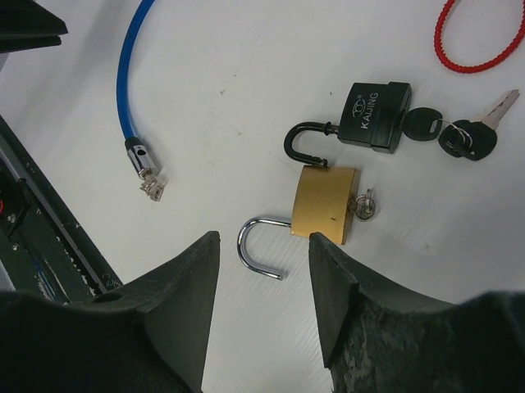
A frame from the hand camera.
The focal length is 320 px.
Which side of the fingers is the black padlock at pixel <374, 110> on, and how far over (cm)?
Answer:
9.0 cm right
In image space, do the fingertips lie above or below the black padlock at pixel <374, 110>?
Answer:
below
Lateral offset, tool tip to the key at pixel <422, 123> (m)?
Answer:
0.123 m right
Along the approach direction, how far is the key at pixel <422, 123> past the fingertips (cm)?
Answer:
approx. 12.6 cm
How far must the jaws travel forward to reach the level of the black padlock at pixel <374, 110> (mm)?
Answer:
approx. 144 mm
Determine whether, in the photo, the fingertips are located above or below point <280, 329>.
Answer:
above
